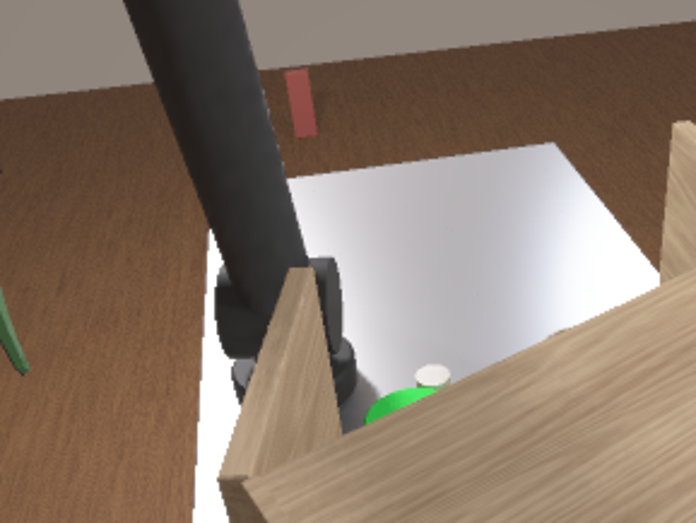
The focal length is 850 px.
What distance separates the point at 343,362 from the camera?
0.873m

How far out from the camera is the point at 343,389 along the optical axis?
2.823 ft

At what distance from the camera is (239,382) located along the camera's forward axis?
869 millimetres

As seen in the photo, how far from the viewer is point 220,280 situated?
32.64 inches

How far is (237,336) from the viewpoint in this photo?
2.693 ft

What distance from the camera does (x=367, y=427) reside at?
1.203ft

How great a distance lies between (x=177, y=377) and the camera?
2.524 meters

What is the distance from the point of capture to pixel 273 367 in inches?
16.27
